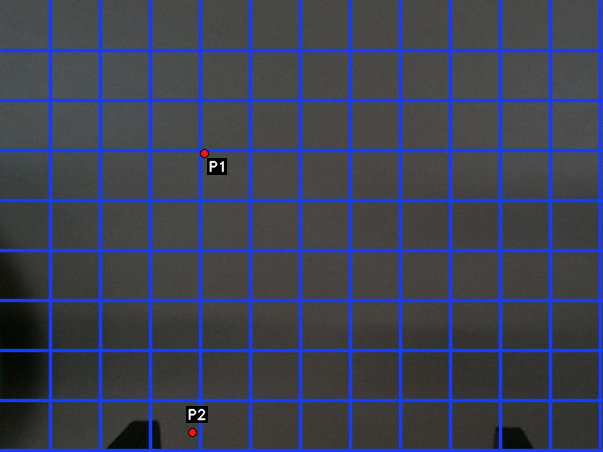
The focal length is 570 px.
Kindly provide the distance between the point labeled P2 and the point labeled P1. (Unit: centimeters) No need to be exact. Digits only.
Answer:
15
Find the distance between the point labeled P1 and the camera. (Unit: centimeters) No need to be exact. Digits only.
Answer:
28
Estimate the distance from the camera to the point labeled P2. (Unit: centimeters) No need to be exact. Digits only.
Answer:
30
